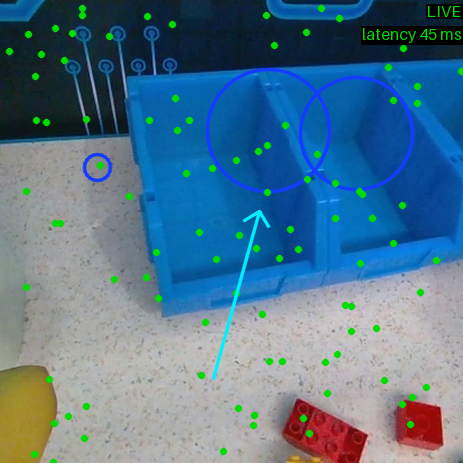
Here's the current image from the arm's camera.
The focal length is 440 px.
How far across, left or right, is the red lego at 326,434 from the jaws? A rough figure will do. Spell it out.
Five centimetres to the right.
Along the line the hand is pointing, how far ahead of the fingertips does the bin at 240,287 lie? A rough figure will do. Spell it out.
Twenty-four centimetres.
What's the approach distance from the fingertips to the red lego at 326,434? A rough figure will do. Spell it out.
Seventeen centimetres.
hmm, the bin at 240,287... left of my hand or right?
Left.
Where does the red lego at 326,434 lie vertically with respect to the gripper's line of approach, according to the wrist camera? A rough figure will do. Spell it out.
Twenty-three centimetres down.
